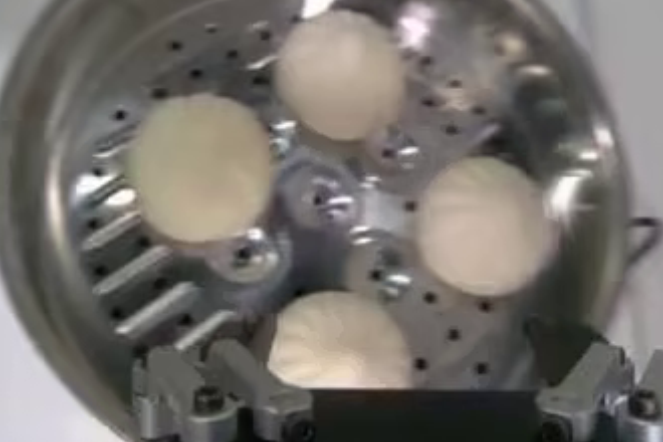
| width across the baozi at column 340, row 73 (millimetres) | 75 |
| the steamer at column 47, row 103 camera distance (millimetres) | 316 |
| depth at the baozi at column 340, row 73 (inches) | 14 |
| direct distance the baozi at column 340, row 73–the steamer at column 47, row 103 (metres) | 0.15 |
